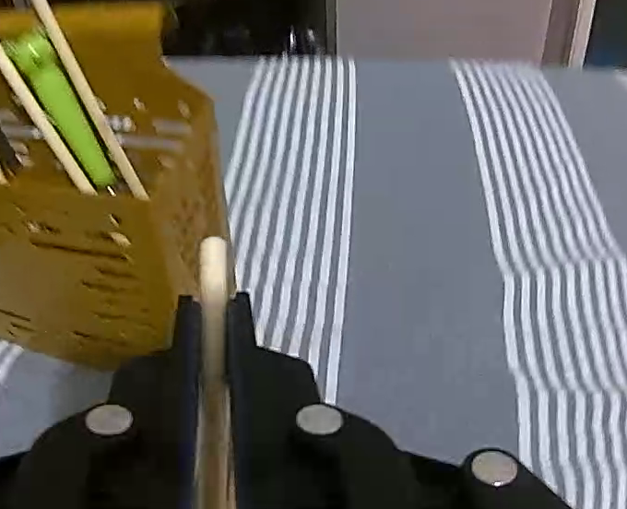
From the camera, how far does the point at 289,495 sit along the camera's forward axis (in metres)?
0.071

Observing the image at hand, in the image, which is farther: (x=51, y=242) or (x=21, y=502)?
(x=51, y=242)

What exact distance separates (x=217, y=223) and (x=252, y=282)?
0.068 meters

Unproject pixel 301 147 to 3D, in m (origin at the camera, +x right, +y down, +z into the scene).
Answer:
(-0.008, -0.078, 0.411)

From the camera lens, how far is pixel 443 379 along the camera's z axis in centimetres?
28.5

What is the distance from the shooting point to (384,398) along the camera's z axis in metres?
0.278

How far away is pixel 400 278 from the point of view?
0.329 metres

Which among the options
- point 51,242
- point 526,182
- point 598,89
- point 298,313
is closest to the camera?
point 51,242

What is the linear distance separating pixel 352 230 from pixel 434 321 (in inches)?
3.25

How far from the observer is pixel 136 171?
27.1cm

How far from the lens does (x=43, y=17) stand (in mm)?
216

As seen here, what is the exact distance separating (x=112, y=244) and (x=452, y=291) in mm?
197

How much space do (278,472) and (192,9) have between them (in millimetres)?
1089

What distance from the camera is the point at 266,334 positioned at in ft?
1.001

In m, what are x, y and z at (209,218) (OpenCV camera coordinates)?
(-0.047, -0.016, 0.256)

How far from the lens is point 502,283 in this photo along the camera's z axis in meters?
0.325

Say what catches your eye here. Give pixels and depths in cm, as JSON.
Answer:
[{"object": "holder", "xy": [61, 258], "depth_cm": 21.8}]

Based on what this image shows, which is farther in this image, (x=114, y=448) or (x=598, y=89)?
(x=598, y=89)
